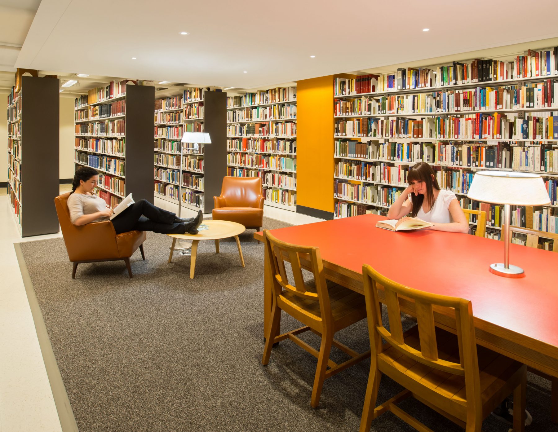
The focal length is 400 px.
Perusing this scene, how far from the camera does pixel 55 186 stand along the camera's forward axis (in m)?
5.56

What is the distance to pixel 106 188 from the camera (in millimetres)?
7871

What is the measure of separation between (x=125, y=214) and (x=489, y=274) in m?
3.31

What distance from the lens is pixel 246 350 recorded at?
2602mm

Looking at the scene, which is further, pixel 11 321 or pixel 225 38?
pixel 225 38

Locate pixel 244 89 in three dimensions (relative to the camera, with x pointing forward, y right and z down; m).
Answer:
(8.20, -0.70, -2.58)

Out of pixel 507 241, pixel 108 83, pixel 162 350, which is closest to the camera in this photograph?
pixel 507 241

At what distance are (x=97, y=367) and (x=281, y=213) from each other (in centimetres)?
531

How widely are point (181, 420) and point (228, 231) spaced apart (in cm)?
251

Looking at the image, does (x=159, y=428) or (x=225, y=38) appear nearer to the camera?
(x=159, y=428)

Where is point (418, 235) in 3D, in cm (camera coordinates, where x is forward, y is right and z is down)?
(255, 89, 12)

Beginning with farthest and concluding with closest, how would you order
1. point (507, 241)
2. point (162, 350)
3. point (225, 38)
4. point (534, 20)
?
point (225, 38), point (534, 20), point (162, 350), point (507, 241)

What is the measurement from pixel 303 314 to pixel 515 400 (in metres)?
1.00

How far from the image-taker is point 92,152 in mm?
8961

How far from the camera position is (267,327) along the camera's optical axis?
253 cm

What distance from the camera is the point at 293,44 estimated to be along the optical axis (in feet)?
13.7

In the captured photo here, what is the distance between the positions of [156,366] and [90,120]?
296 inches

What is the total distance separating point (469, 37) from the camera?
3.85 m

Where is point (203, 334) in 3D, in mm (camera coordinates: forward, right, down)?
(2818, -531, 833)

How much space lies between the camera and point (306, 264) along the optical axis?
2.25 m

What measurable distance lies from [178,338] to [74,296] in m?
1.31

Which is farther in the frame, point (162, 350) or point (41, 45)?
point (41, 45)

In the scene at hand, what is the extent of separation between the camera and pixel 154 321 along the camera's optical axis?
3.03 metres
